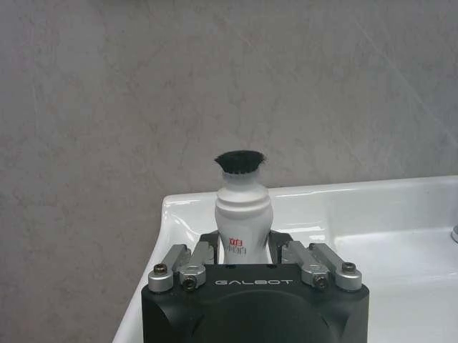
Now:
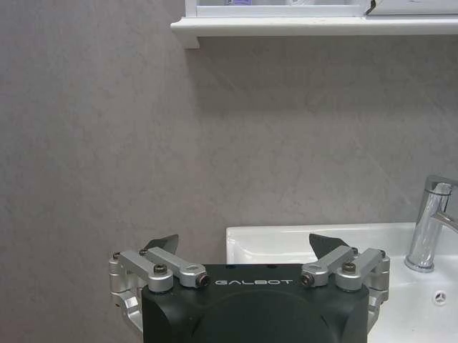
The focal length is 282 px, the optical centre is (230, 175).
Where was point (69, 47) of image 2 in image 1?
out of view
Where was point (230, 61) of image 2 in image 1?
out of view
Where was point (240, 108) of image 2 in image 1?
out of view
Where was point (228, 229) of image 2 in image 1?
[167, 198]
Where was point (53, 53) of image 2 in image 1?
out of view
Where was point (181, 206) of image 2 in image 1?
[91, 165]
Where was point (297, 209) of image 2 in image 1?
[277, 161]
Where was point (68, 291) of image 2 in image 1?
out of view
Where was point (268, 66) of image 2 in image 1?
out of view
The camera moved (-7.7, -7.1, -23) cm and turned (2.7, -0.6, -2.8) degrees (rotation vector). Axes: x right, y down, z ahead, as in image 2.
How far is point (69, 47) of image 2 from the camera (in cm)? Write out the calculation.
Same point in image 1: out of view, so can't triangulate
Depth ≈ 53.3 cm
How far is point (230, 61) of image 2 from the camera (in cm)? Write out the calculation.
Same point in image 1: out of view, so can't triangulate
Depth ≈ 54.0 cm
